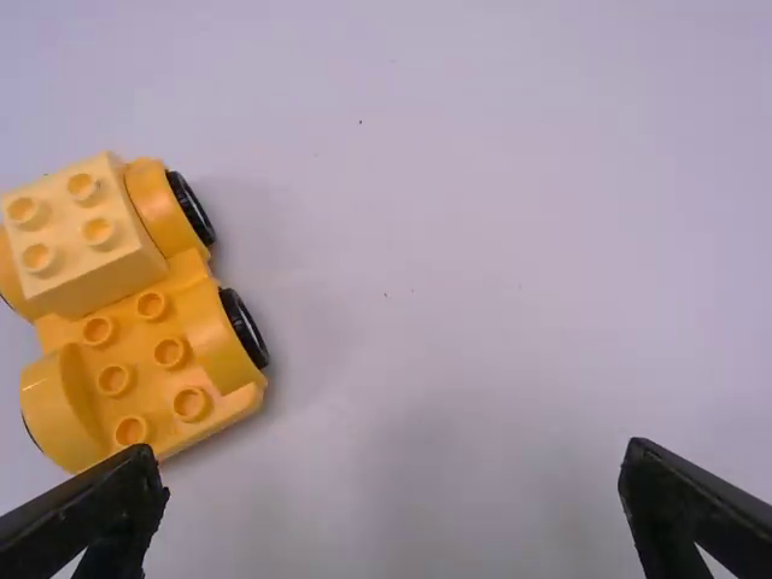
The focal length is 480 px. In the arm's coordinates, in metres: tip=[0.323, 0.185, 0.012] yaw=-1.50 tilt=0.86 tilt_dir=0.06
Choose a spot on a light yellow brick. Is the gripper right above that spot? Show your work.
Light yellow brick: at (85, 233)
Going straight down, the gripper lands at: (390, 478)
Gap right in the image ~ -0.081 m
Gap up in the image ~ 0.060 m
Image right, in the arm's axes = (cos(yaw), sin(yaw)) = (cos(-1.50), sin(-1.50)) = (0.071, -0.997)
Image up, in the arm's axes = (-sin(yaw), cos(yaw)) = (0.997, 0.071)
Move = gap right * image right + gap up * image up = -0.081 * (0.071, -0.997) + 0.060 * (0.997, 0.071) = (0.054, 0.085) m
Goal = tip + move = (0.323, 0.185) + (0.054, 0.085) = (0.377, 0.270) m
Distance to move = sqrt(0.054**2 + 0.085**2) = 0.101 m
Lined up (within 0.02 m)? 0.101 >= 0.02, so no
